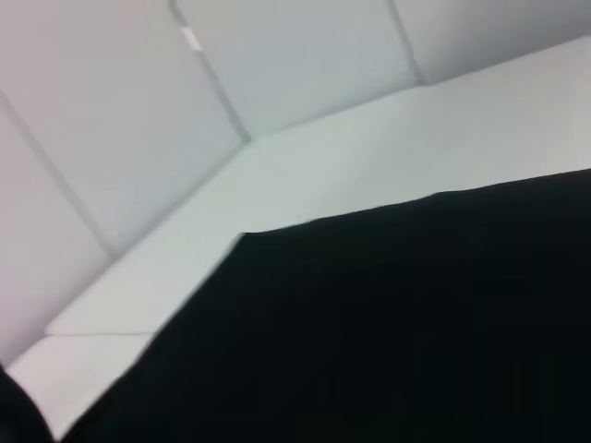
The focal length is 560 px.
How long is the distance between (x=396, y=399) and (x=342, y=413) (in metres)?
0.040

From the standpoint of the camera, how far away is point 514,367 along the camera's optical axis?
1.152ft

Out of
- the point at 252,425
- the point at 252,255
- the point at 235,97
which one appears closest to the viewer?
the point at 252,425

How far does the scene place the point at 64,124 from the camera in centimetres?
89.3

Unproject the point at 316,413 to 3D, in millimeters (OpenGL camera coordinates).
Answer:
(11, -135, -397)

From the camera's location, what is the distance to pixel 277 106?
110.3cm

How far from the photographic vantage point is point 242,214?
845mm

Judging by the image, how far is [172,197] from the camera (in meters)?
1.040

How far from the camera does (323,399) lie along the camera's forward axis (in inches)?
15.99

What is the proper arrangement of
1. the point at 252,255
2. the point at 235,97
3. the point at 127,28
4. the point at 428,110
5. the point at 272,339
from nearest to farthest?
the point at 272,339, the point at 252,255, the point at 428,110, the point at 127,28, the point at 235,97

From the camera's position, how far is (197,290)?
0.678 metres

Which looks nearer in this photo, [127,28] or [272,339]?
[272,339]

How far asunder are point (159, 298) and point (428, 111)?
1.547ft

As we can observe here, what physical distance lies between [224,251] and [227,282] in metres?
0.113

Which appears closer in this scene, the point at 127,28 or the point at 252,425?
the point at 252,425

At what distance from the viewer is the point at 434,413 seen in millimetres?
350

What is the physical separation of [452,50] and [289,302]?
1.854 ft

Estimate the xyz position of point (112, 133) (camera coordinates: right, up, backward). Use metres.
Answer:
(-0.320, 0.152, -0.953)

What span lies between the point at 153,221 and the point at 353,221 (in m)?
0.500

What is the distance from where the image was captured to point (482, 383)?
1.157ft

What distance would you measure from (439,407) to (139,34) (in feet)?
2.845

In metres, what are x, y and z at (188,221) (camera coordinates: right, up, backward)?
(-0.190, 0.004, -0.946)

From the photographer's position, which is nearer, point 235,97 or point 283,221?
point 283,221
